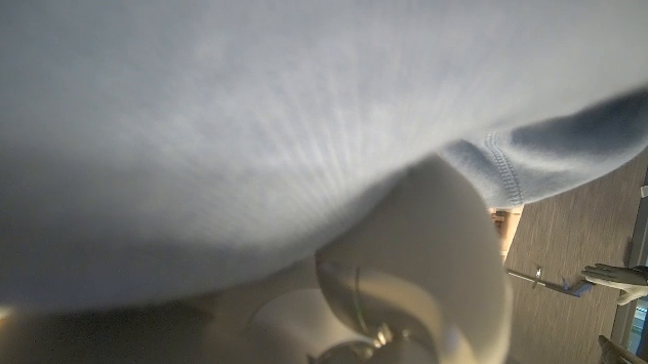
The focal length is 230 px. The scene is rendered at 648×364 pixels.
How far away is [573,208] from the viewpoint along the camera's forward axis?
5.068ft

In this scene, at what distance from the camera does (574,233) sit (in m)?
1.543

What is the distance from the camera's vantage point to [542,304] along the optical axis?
167.8cm

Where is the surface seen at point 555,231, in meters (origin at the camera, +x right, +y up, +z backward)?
(1.633, -0.323, -1.623)

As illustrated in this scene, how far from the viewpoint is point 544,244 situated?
5.473 ft

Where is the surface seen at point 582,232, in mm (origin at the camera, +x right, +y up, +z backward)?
(1697, -306, -1509)

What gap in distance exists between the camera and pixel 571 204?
1.552 m

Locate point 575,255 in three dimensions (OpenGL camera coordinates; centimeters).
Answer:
(168.9, -45.9, -154.1)

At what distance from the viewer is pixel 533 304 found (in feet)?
5.641

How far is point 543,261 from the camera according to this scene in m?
1.673

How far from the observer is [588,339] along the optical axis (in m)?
1.489

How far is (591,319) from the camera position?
1.478 metres
